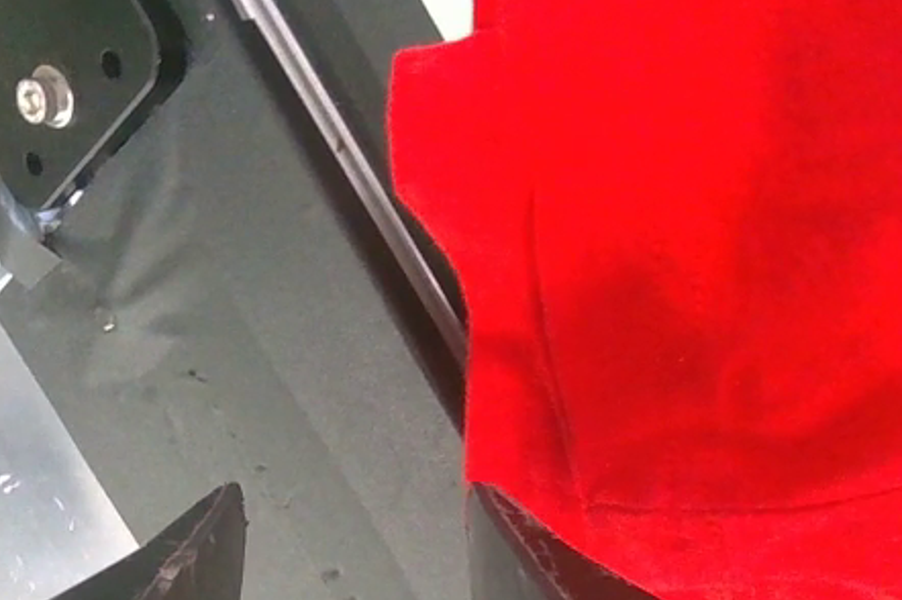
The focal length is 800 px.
<question>In this picture, the hem near (768, 547) is left of the gripper or right? Reply in plain English.</question>
<answer>The side of the gripper that the hem near (768, 547) is on is the right.</answer>
